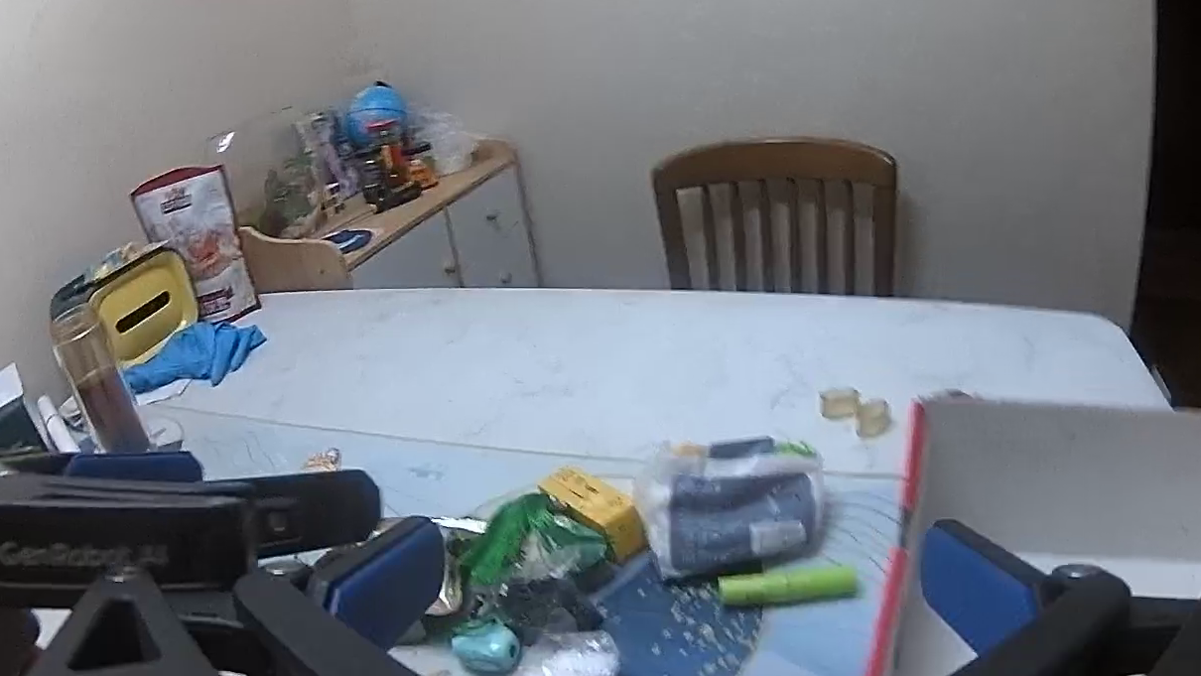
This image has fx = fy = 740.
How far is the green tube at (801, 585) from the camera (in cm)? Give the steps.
Physical size ≈ 8.0 cm
Edge pixels: (721, 595), (858, 579)
Size in the image = sqrt((858 - 721)^2 + (595 - 579)^2) = 138 px
Distance = focal length * physical size / size in the image = 740 * 8.0 / 138 = 42.9 cm
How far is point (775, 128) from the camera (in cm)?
135.5
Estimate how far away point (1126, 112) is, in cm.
116.6
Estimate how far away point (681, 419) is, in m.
0.605
